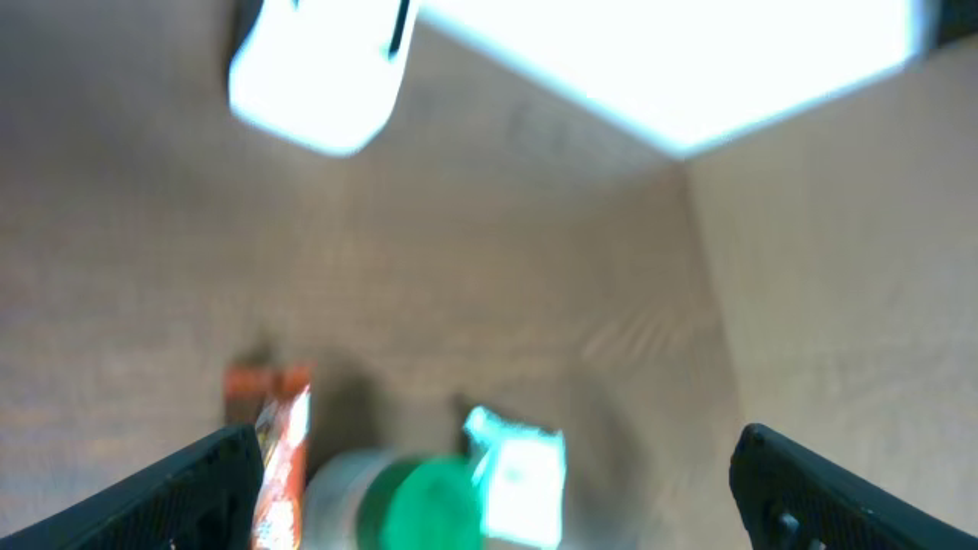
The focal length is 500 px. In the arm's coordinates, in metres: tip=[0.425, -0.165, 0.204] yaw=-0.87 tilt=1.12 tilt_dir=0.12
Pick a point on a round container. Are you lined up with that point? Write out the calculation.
Round container: pixel (385, 503)
Going straight down, the gripper lands at: (137, 463)
Gap right in the picture ≈ 0.080 m
Gap up in the picture ≈ -0.015 m
Picture right, in the arm's axes = (cos(yaw), sin(yaw)) = (cos(-0.87), sin(-0.87)) = (0.645, -0.764)
Picture up, in the arm's axes = (-sin(yaw), cos(yaw)) = (0.764, 0.645)
Move = gap right * picture right + gap up * picture up = 0.080 * (0.645, -0.764) + (-0.015) * (0.764, 0.645) = (0.040, -0.071) m
Goal = tip + move = (0.425, -0.165) + (0.040, -0.071) = (0.465, -0.236) m
Length of the move = sqrt(0.040^2 + (-0.071)^2) = 0.081 m
Lined up (within 0.02 m)? 0.081 >= 0.02, so no
